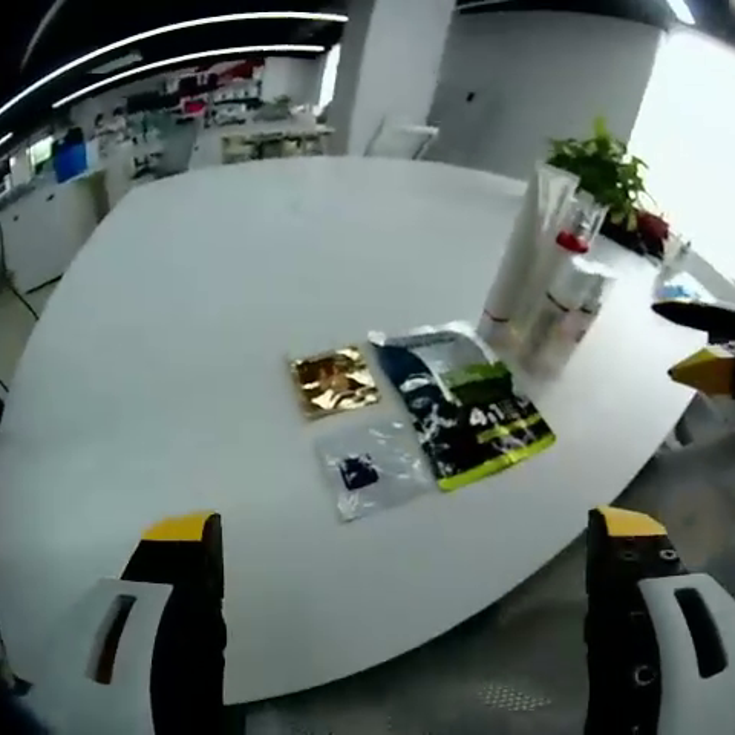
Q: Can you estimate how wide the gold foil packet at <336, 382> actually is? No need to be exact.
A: 59 millimeters
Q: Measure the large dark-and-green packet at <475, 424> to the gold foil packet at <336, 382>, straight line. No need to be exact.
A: 116 millimeters
